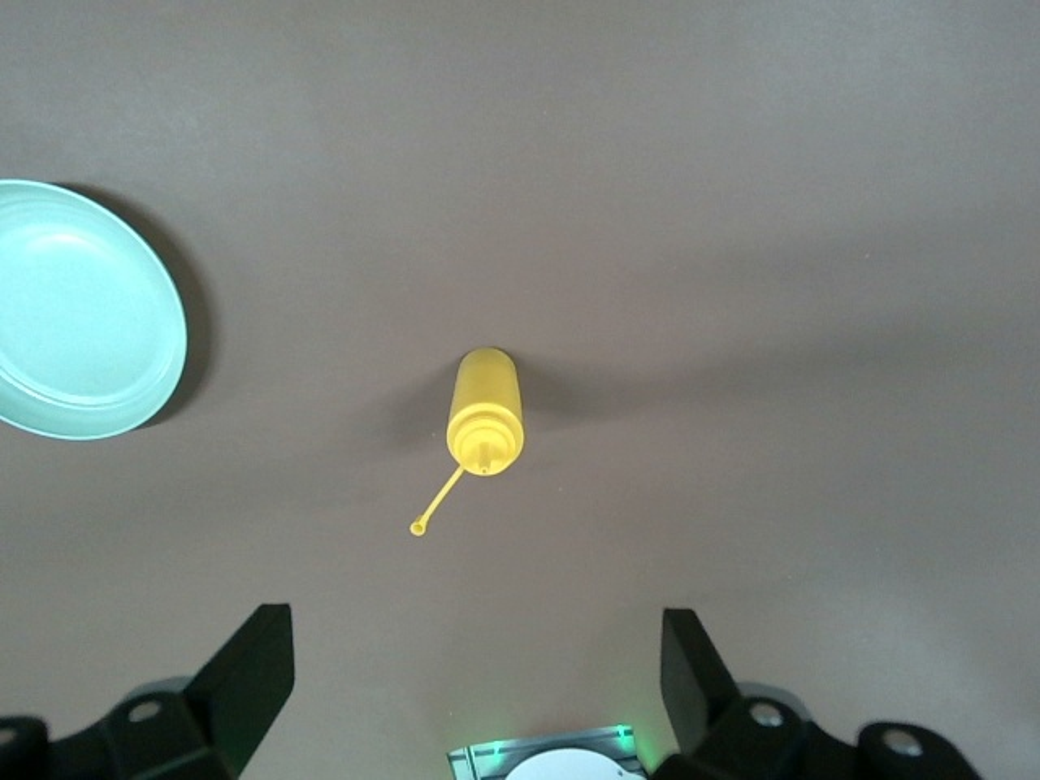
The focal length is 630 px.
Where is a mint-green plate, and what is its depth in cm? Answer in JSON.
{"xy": [91, 316], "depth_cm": 49.0}
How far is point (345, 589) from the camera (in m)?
0.589
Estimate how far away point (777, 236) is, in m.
0.491
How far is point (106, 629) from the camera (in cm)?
59.6
